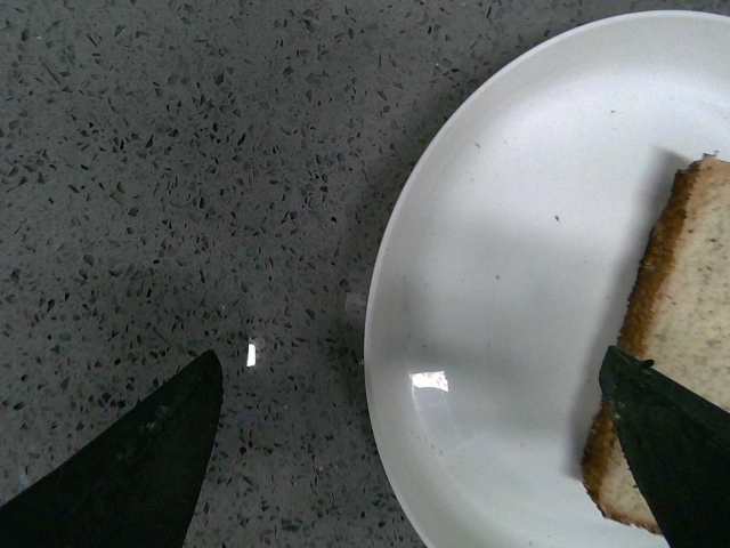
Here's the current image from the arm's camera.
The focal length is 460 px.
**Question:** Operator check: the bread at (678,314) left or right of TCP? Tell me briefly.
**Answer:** Right, that's it.

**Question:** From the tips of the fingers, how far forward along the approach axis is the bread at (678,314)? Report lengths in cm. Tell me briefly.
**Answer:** Something like 2.7 centimeters.

